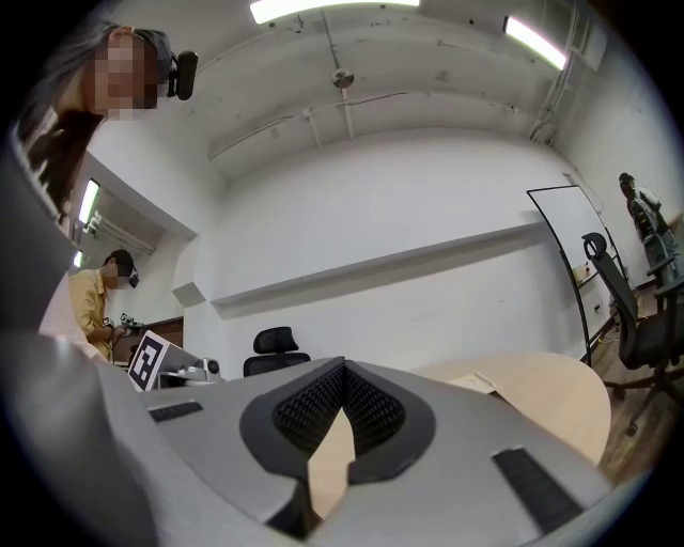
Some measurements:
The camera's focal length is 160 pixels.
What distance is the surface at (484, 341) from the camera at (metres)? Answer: 0.852 metres from the camera.
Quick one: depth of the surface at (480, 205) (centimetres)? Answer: It's about 101.0 centimetres away.
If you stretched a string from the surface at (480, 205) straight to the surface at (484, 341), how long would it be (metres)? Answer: It's about 1.039 metres.
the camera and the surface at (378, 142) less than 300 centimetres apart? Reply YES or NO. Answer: YES
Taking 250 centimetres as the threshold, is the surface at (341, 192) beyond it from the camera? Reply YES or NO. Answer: NO
